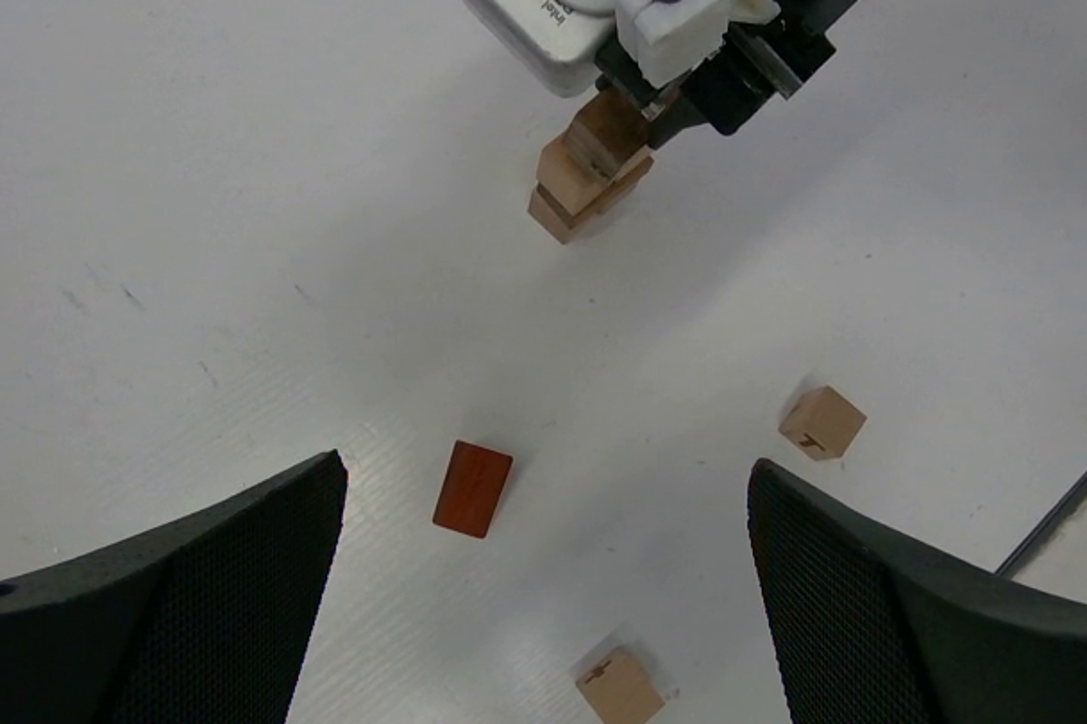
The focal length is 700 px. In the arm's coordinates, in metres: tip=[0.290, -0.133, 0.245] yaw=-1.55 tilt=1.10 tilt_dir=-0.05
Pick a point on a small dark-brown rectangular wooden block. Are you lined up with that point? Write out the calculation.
Small dark-brown rectangular wooden block: at (478, 471)
Spot straight below the gripper: (498, 509)
Offset right in the picture ≈ -0.012 m
Offset up in the picture ≈ 0.018 m
Picture right, in the arm's axes = (cos(yaw), sin(yaw)) = (cos(-1.55), sin(-1.55)) = (0.021, -1.000)
Picture up, in the arm's axes = (-sin(yaw), cos(yaw)) = (1.000, 0.021)
Move = offset right × picture right + offset up × picture up = -0.012 × (0.021, -1.000) + 0.018 × (1.000, 0.021) = (0.018, 0.012) m
New position = tip + move = (0.290, -0.133) + (0.018, 0.012) = (0.308, -0.121) m
Distance to move = √(0.018² + 0.012²) = 0.022 m
Lined up (within 0.02 m)? 0.022 ≥ 0.02, so no
